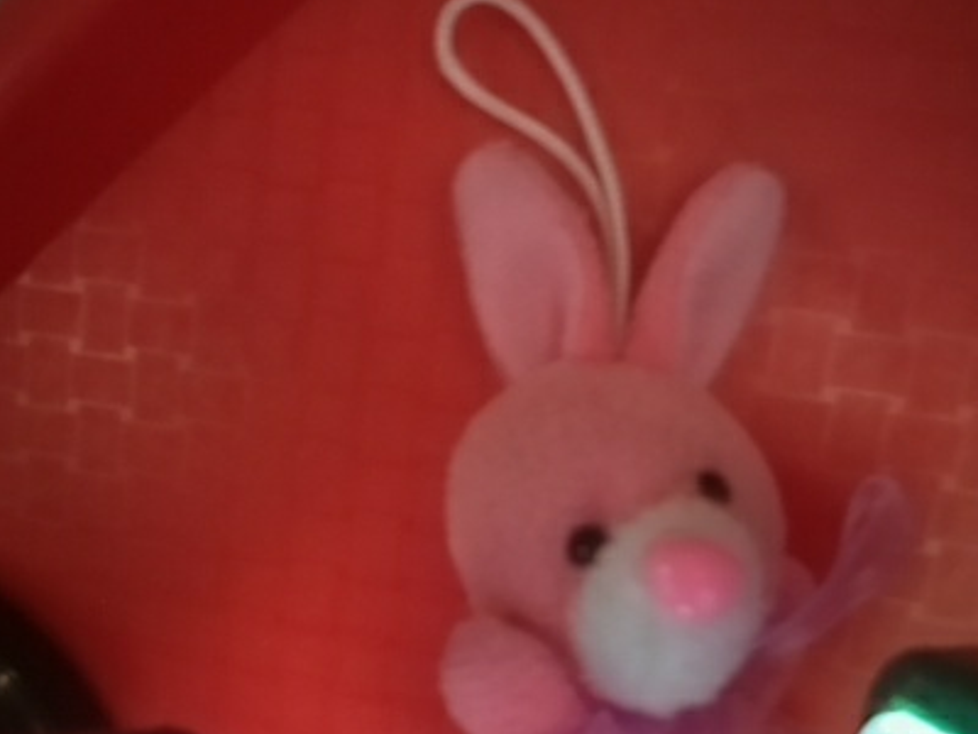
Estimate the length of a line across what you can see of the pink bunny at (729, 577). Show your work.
Physical span ≈ 4.1 cm
Edge pixels: (460, 571), (878, 581)
Span in pixels = √((878 − 460)² + (581 − 571)²) = 418 px
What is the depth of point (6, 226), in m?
0.094
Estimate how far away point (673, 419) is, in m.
0.075
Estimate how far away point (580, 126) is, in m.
0.091
